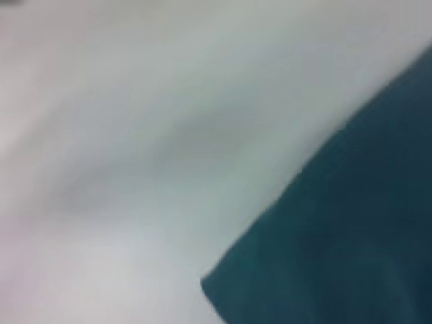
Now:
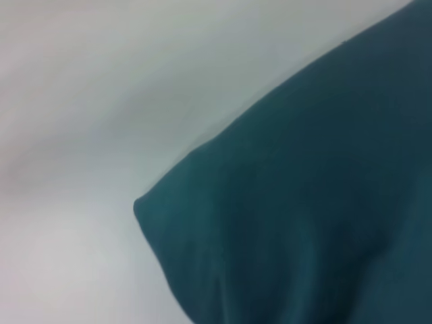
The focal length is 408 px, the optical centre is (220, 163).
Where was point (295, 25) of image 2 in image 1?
[336, 67]
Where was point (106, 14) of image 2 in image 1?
[158, 52]
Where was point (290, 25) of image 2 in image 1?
[331, 67]
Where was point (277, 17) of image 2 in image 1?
[318, 60]
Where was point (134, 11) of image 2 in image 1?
[184, 51]
